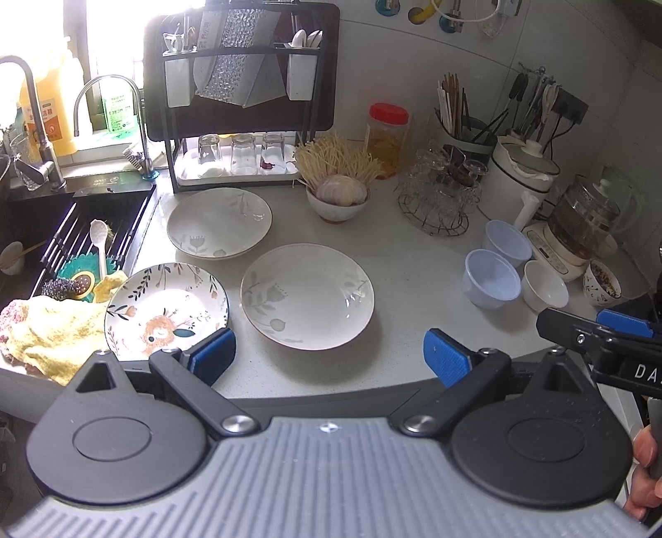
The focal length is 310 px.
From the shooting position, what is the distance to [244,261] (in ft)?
1.618

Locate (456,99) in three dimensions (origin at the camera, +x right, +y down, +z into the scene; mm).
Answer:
(291, -373, 608)

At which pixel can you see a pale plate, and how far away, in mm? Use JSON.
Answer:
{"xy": [307, 295], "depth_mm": 458}

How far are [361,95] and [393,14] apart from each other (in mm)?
221

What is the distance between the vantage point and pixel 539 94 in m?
0.578

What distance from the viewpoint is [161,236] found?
50.4cm

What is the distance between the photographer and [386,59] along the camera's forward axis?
1.977ft

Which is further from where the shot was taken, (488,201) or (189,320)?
(488,201)

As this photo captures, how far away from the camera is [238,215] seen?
0.562 meters

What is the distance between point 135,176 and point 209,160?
199 mm

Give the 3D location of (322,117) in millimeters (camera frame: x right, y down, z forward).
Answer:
(-17, -312, 629)

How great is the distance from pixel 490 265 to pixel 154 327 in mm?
577

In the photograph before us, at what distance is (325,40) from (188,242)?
0.423 metres

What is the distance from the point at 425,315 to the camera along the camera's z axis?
0.470 m

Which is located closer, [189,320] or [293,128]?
[189,320]

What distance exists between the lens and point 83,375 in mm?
68

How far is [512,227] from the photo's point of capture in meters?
0.612

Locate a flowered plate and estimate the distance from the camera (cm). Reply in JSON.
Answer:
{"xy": [166, 308], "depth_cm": 40.1}

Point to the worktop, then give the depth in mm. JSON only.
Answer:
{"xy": [414, 265], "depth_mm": 546}

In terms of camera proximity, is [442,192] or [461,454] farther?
[442,192]
